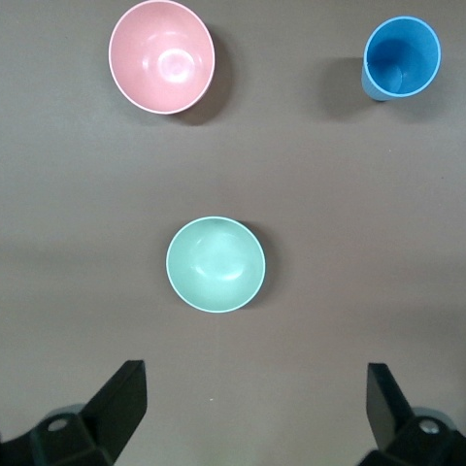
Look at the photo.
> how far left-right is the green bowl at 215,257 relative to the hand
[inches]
3.6 inches to the left
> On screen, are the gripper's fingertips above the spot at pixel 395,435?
yes
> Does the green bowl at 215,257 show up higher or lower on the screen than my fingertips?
higher
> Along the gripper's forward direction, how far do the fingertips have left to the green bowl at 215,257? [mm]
402 millimetres
